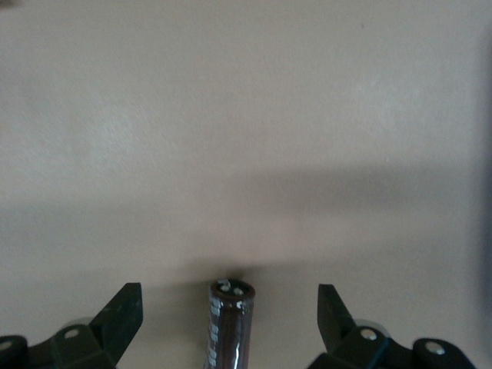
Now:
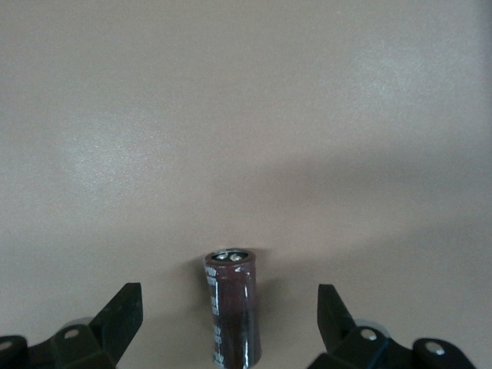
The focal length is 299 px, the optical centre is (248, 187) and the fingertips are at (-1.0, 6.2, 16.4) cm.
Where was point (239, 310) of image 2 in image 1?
[235, 339]
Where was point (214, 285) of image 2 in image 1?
[216, 315]
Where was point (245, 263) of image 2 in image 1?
[246, 299]
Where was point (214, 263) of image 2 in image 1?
[219, 295]
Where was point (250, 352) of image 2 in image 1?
[239, 367]
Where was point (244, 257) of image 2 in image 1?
[245, 293]
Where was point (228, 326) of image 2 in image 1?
[224, 352]
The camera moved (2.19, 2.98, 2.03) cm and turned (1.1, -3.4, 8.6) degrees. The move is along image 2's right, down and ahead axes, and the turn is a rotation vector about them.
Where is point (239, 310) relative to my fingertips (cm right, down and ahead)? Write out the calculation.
In image 1: (235, 339)
Lens distortion: small
With the camera's turn undone = (235, 339) rotated by (-1.1, 3.4, -8.6) degrees = (276, 345)
Shift in x = 276 - 239 = 37 px
Pixels from centre = 276 - 248 = 28 px
Depth = (focal length · move right - pixels from centre · move ahead) / shift = (299 · 2.19 - 28 · 2.03) / 37 = (654.81 - 56.84) / 37 = 597.97 / 37 = 16.2 cm
Right of the camera = (x - centre x) · depth / focal length = (239 - 248) · 16.2 / 299 = -0.5 cm
Down from the camera = (y - centre y) · depth / focal length = (310 - 187) · 16.2 / 299 = 6.7 cm
Offset = (right, down, depth) - fingertips = (-0.5, 6.7, 16.2) - (-1.0, 6.2, 16.4) = (0.5, 0.5, -0.2) cm
Between the fingers? yes
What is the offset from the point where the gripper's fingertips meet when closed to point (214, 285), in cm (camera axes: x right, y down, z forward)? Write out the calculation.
In image 1: (216, 315)
Lens distortion: small
With the camera's turn undone = (216, 315) rotated by (-1.1, 3.4, -8.6) degrees = (254, 324)
Shift in x = 254 - 214 = 40 px
Pixels from centre = 254 - 248 = 6 px
Depth = (focal length · move right - pixels from centre · move ahead) / shift = (299 · 2.19 - 6 · 2.03) / 40 = (654.81 - 12.18) / 40 = 642.63 / 40 = 16.1 cm
Right of the camera = (x - centre x) · depth / focal length = (214 - 248) · 16.1 / 299 = -1.8 cm
Down from the camera = (y - centre y) · depth / focal length = (285 - 187) · 16.1 / 299 = 5.3 cm
Offset = (right, down, depth) - fingertips = (-1.8, 5.3, 16.1) - (-1.0, 6.2, 16.4) = (-0.8, -0.9, -0.3) cm
Between the fingers? yes
